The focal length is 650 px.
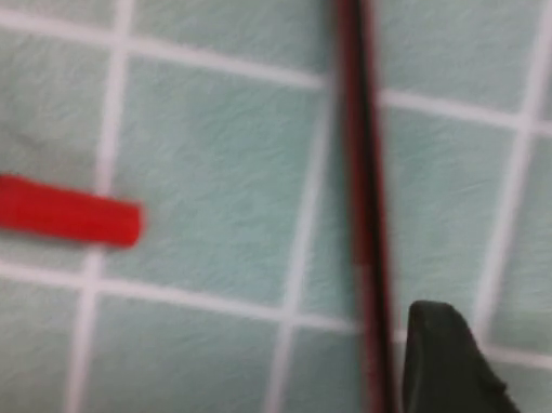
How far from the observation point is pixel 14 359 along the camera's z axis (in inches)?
4.98

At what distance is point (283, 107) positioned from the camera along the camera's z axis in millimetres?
122

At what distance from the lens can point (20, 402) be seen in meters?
0.128

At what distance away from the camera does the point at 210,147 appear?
0.400 ft

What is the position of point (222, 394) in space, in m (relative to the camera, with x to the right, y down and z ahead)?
(-0.011, 0.037, 0.130)

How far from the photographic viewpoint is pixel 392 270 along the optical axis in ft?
0.420

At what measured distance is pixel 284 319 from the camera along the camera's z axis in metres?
0.128

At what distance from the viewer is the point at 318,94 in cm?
12.2

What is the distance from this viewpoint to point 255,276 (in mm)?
127

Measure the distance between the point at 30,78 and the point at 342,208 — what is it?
0.061m

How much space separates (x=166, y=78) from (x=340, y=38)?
0.107 ft

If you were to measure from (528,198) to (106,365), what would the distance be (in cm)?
8.8

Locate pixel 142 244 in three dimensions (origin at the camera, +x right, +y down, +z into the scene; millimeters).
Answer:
(-25, 7, 124)

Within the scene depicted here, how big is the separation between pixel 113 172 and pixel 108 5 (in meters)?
0.030

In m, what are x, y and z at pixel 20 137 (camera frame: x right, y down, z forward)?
(-0.046, -0.012, 0.120)

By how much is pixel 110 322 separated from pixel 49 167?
0.103ft

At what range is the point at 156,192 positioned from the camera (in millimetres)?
123
